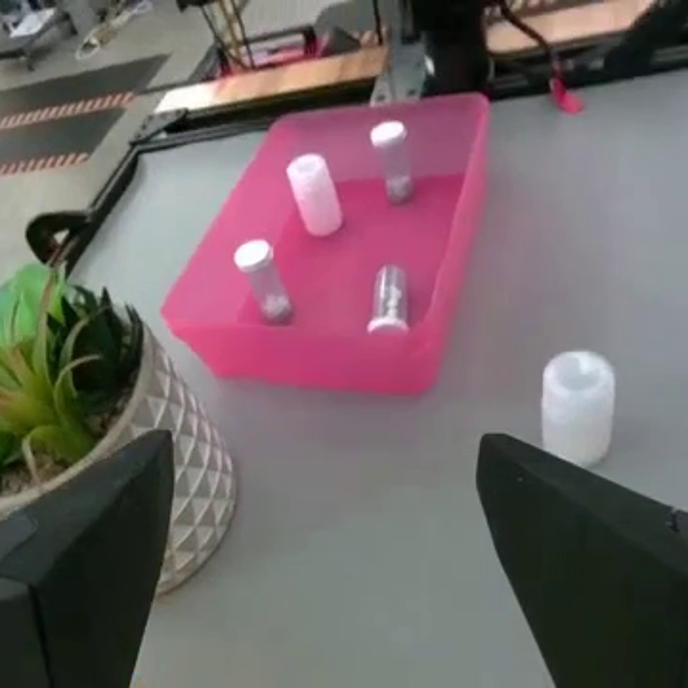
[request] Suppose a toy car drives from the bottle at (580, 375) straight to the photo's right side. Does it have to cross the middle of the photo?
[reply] no
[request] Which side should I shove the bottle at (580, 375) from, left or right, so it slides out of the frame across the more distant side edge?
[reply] right
